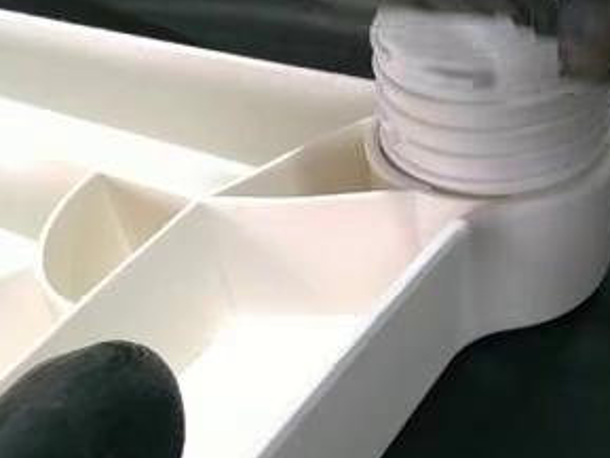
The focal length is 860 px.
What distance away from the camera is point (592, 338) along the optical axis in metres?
0.187

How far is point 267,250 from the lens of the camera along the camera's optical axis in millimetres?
179

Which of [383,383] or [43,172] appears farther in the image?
[43,172]

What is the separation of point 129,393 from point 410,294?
0.074m

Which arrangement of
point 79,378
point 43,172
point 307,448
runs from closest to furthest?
1. point 79,378
2. point 307,448
3. point 43,172

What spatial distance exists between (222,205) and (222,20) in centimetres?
16.2

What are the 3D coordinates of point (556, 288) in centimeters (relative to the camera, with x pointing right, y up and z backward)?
(5.3, -1.3, -17.9)

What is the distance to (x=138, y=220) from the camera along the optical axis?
19.7 cm

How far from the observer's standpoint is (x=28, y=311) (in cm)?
18.4

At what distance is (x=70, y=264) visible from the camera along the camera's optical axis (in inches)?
7.54

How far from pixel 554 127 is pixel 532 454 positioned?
0.065 meters

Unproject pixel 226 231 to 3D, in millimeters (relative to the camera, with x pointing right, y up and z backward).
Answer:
(-16, -1, -180)

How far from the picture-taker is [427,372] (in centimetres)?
16.9

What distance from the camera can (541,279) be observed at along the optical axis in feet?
0.577

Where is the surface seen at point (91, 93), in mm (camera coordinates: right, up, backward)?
(-62, 39, -257)

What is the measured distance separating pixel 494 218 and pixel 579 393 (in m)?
0.044

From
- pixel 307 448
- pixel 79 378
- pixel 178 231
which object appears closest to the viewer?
pixel 79 378

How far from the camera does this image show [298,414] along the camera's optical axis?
0.131m

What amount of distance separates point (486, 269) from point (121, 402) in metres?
0.104

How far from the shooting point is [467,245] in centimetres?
16.6

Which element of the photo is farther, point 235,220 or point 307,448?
point 235,220

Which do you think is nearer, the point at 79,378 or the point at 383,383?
the point at 79,378

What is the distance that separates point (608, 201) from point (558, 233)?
0.043 feet
